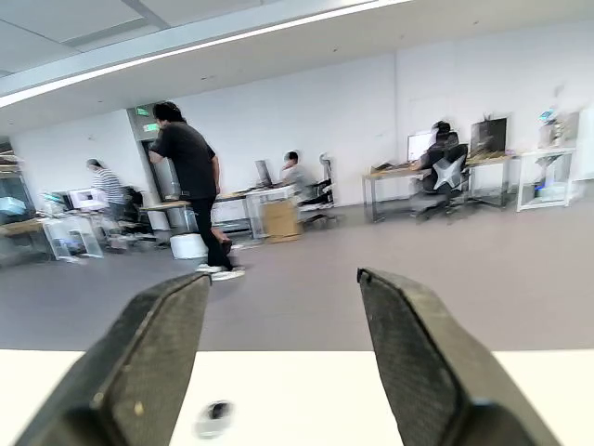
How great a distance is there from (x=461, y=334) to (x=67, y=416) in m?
0.08

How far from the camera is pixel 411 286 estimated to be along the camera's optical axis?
7.3cm

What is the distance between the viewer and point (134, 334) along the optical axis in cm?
6.0

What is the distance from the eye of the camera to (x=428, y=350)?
5.8 cm

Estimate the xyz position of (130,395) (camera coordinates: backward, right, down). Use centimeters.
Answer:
(-5.6, -3.2, 2.9)

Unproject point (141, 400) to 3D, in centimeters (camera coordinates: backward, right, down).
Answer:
(-5.9, -3.1, 3.2)

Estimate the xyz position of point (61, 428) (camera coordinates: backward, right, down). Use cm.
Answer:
(-4.7, -3.9, 3.1)

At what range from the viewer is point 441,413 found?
55mm

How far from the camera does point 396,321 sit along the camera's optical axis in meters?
0.07

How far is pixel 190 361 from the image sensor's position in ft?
0.28

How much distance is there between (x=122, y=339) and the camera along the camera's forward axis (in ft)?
0.20

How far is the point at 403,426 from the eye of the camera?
2.72 inches

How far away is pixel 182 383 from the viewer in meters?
0.08
